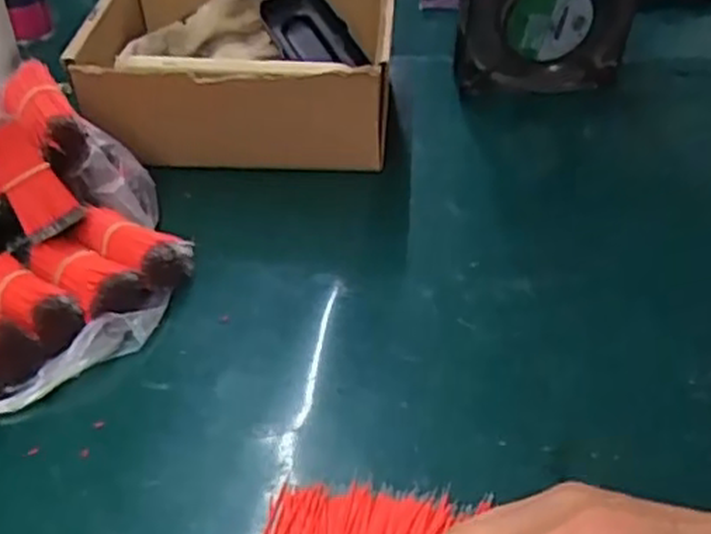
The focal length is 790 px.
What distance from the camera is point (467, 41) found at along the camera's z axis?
620 mm

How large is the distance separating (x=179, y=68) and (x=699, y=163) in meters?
0.356

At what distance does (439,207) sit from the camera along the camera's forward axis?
53.6 cm

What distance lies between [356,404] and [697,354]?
180 mm

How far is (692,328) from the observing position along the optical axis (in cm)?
44.9

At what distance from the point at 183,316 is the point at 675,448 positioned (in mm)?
264

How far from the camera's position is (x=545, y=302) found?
45.4 centimetres

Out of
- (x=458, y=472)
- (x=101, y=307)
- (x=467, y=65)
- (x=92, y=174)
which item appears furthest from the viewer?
(x=467, y=65)

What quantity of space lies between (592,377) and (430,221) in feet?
0.500

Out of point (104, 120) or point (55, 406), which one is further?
point (104, 120)

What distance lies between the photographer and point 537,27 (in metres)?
0.613

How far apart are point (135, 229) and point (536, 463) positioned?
0.261m

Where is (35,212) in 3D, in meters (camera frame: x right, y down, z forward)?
(-0.182, -0.031, 0.434)

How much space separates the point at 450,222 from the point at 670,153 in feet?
0.564

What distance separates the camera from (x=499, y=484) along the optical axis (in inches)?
14.50

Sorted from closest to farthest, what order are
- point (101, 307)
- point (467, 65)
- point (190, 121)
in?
1. point (101, 307)
2. point (190, 121)
3. point (467, 65)

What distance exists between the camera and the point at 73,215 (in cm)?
44.5

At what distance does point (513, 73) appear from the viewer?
2.098 feet

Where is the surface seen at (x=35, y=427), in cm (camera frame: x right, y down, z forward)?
(-16.5, 8.3, 38.9)

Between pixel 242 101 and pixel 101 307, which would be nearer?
pixel 101 307

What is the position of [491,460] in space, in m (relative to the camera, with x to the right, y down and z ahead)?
(0.063, 0.092, 0.379)

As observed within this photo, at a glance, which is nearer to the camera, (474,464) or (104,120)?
(474,464)

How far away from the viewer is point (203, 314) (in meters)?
0.456
